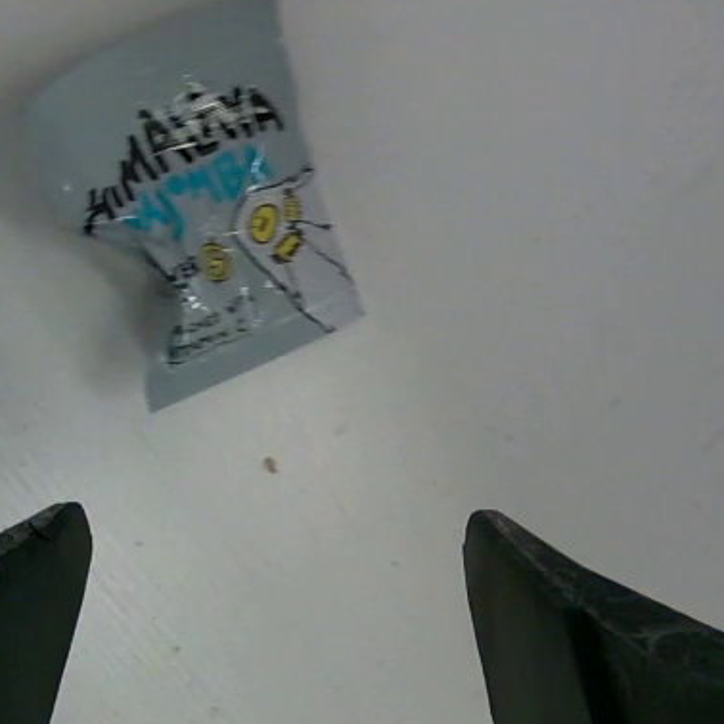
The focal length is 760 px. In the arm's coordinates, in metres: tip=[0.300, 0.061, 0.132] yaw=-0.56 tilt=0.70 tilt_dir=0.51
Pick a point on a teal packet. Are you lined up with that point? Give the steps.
Teal packet: at (167, 144)
Going straight down, the gripper lands at: (168, 410)
Gap right in the image ~ 0.004 m
Gap up in the image ~ 0.080 m
Image right, in the arm's axes = (cos(yaw), sin(yaw)) = (cos(-0.56), sin(-0.56)) = (0.847, -0.531)
Image up, in the arm's axes = (-sin(yaw), cos(yaw)) = (0.531, 0.847)
Move = gap right * image right + gap up * image up = 0.004 * (0.847, -0.531) + 0.080 * (0.531, 0.847) = (0.046, 0.066) m
New position = tip + move = (0.300, 0.061) + (0.046, 0.066) = (0.346, 0.127) m
Length of the move = sqrt(0.046**2 + 0.066**2) = 0.080 m
Lined up (within 0.02 m)? 0.080 >= 0.02, so no
